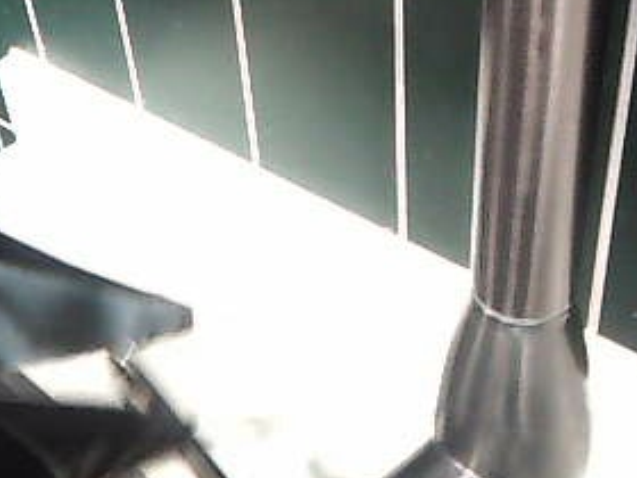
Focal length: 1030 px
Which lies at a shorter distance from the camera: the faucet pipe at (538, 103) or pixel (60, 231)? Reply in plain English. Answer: For the faucet pipe at (538, 103) versus pixel (60, 231), closer to the camera is the faucet pipe at (538, 103).
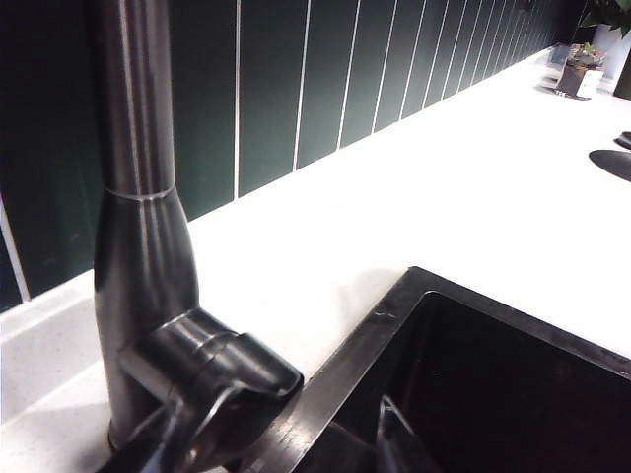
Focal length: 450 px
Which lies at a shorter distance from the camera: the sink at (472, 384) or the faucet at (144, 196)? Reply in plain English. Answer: For the sink at (472, 384) versus the faucet at (144, 196), closer to the camera is the faucet.
